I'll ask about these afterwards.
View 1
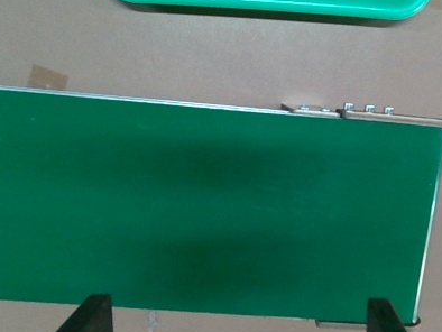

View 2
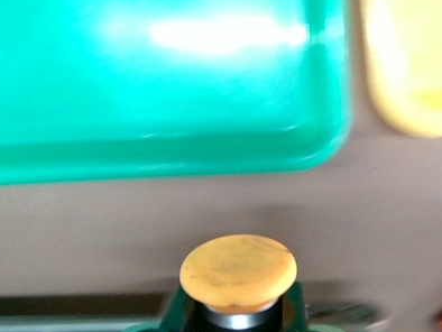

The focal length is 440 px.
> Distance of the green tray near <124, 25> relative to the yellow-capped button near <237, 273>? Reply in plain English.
The yellow-capped button near <237, 273> and the green tray near <124, 25> sit about 17.8 cm from each other.
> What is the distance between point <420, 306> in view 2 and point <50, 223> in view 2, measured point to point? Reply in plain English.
In the real scene, point <420, 306> in view 2 and point <50, 223> in view 2 are separated by 24.7 cm, point to point.
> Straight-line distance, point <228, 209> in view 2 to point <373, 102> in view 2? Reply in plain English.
Taking depth into account, point <228, 209> in view 2 and point <373, 102> in view 2 are 11.2 cm apart.
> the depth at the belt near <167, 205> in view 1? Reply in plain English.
The distance between the lens and the belt near <167, 205> in view 1 is 30.6 cm.
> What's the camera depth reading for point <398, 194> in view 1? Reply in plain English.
Measured from the camera, point <398, 194> in view 1 is 29.5 cm away.
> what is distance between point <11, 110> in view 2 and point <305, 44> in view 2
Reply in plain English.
Point <11, 110> in view 2 and point <305, 44> in view 2 sit about 18.0 cm from each other.
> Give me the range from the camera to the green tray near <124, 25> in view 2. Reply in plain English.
The estimated depth of the green tray near <124, 25> in view 2 from the camera is 26.1 cm.
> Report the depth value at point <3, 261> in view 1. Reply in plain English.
The scene depth at point <3, 261> in view 1 is 32.3 cm.
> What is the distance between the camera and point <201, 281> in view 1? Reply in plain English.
Point <201, 281> in view 1 has a depth from the camera of 31.6 cm.
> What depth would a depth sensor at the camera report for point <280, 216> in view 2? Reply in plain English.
The camera sees point <280, 216> in view 2 at a depth of 27.5 cm.
